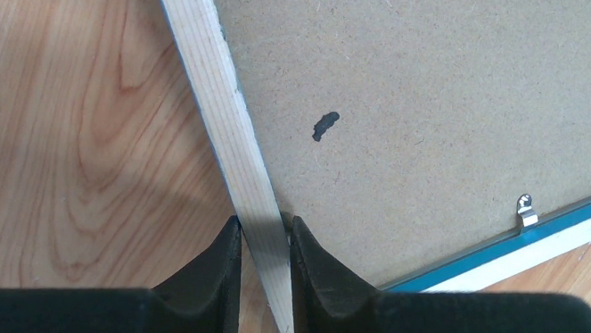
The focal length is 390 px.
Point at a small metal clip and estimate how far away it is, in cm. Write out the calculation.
Position in the image: (524, 212)
Edges: (520, 196), (531, 225)
Size in pixels = √((531 - 520)² + (225 - 196)²) = 31 px
True size ≈ 1.5 cm
Depth = focal length · true size / size in pixels = 390 · 1.5 / 31 = 18.9 cm
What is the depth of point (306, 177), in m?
0.15
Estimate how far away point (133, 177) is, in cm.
14.1
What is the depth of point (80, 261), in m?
0.15
